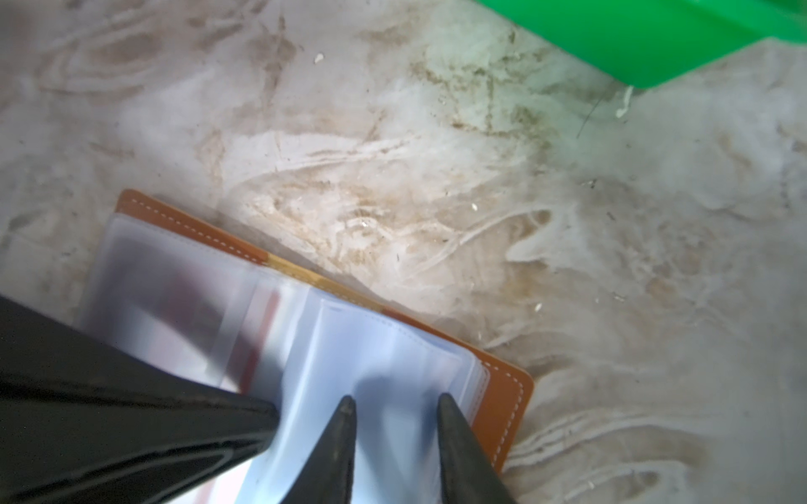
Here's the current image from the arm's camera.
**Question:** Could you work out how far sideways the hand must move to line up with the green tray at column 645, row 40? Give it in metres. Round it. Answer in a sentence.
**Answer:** The arm's lateral step to align the jaws with the green tray at column 645, row 40 is 0.07 m to the right.

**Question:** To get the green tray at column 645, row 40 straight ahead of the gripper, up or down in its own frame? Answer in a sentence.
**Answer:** For pointing at the green tray at column 645, row 40, the required vertical shift in the tool frame is up.

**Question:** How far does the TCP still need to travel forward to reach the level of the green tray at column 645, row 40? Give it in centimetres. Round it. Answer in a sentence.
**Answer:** Ignoring sideways offset, the green tray at column 645, row 40 is ahead of the fingertips along the approach axis by 3 cm.

